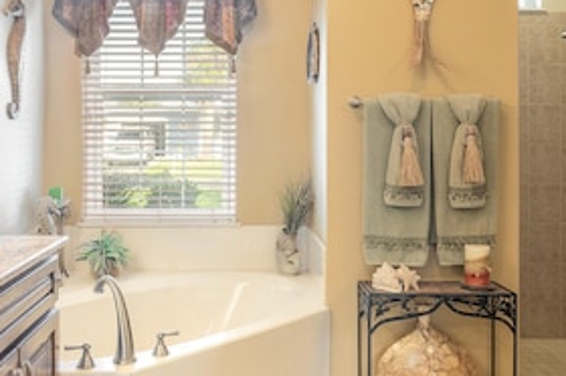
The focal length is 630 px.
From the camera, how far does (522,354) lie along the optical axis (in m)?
3.80

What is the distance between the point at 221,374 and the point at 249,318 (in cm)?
85

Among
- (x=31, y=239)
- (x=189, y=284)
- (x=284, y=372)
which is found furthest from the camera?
(x=189, y=284)

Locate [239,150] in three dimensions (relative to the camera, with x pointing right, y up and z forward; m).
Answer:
(-0.27, 0.23, 3.74)

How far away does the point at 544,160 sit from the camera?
399 cm

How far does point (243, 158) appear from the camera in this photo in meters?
3.75

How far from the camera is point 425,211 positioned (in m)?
2.84

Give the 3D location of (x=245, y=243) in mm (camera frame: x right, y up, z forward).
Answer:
(-230, -317, 3740)

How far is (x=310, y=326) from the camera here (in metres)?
2.87

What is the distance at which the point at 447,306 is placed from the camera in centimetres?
292

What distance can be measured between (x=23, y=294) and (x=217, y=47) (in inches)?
87.7

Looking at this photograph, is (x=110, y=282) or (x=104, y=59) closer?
(x=110, y=282)

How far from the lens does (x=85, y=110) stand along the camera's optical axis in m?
3.67

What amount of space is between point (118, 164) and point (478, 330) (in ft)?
7.02

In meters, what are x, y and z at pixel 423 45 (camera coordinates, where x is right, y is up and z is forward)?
(0.62, 0.65, 2.83)

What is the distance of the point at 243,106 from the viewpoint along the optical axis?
3718mm

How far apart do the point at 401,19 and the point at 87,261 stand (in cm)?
215

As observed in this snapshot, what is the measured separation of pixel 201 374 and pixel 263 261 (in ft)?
4.54

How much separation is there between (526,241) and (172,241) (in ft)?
7.10

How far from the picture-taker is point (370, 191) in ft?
9.31

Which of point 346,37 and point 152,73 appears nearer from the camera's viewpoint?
point 346,37

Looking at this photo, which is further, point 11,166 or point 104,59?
point 104,59

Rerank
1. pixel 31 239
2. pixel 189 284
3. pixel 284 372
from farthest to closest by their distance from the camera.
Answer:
pixel 189 284 → pixel 284 372 → pixel 31 239
